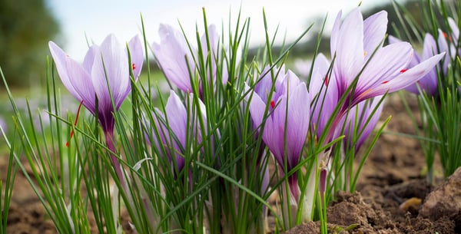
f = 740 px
Question: Next: overall length of the flower petal near (406,77). Round it.
Answer: 4 cm

Question: Report the depth value at the purple-streaked petal near (296,123). Round it.
Answer: 30 cm

Question: What is the distance between the camera and the flower petal near (406,77)? Round it.
Answer: 30 cm

Question: How far is the red stigma thread near (74,123) from me, looking through this camera? Round it.
Answer: 33 cm

Question: Now find how far the purple-streaked petal near (296,123) is from the flower petal near (406,77). Round it.
Answer: 5 cm

